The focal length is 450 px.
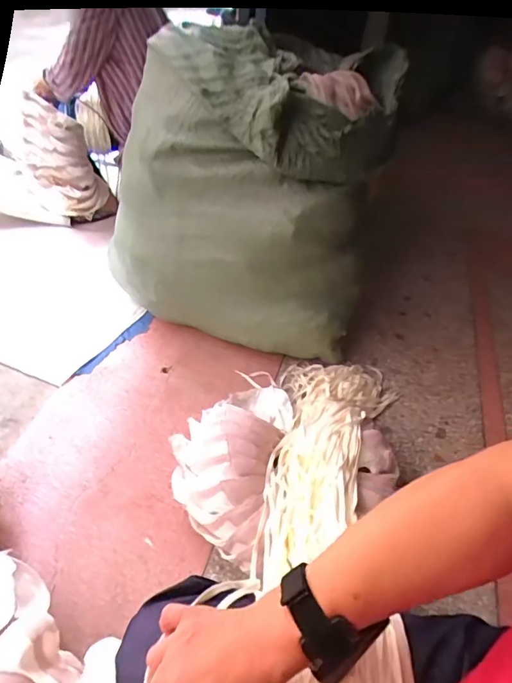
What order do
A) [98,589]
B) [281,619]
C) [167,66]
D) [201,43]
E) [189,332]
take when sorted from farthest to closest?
1. [189,332]
2. [167,66]
3. [201,43]
4. [98,589]
5. [281,619]

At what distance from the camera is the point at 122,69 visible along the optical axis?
1455mm

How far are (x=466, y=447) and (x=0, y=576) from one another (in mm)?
1004

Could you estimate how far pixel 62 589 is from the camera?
788 mm

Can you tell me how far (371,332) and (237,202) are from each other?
1.903ft

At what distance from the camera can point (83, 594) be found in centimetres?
78.4

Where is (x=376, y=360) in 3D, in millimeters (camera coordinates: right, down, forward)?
(341, 54, 1265)

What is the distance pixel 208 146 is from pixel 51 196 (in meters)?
0.877

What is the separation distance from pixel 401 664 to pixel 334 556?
135mm

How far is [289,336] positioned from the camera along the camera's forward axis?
1.151 metres

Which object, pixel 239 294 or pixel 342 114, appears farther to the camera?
pixel 239 294

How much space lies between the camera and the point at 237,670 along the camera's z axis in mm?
303

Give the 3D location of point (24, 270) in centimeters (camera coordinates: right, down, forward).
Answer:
(-85.0, -26.0, 163.6)

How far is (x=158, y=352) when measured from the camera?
1.224m

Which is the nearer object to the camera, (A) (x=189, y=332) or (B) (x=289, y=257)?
(B) (x=289, y=257)

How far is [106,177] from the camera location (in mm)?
1866

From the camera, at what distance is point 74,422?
105.2 cm

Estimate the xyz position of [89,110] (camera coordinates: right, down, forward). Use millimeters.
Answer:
(-565, -782, 1514)

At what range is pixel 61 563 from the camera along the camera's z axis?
2.705ft

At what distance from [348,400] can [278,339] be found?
23.4cm

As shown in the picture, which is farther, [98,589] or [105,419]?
[105,419]

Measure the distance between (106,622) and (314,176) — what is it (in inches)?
38.19

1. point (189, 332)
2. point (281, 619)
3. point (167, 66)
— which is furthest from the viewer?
point (189, 332)
